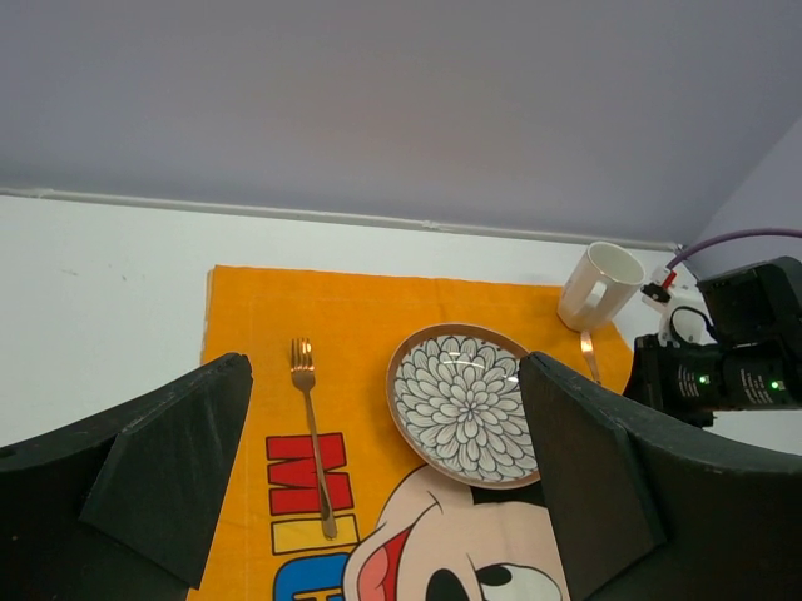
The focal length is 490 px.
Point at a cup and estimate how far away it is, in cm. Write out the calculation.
Position in the image: (605, 278)
Endpoints: (572, 328), (625, 249)
Size in the image = sqrt((625 - 572)^2 + (328 - 249)^2) = 95 px
Real size ≈ 12.7 cm
Distance from the camera = focal length * real size / size in the image = 490 * 12.7 / 95 = 65.5 cm
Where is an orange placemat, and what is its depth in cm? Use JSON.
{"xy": [441, 535], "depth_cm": 44.4}
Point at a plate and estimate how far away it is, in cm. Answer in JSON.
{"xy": [453, 374], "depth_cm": 56.8}
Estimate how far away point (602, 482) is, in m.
0.091
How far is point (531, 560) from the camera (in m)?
0.448
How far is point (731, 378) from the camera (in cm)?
40.7
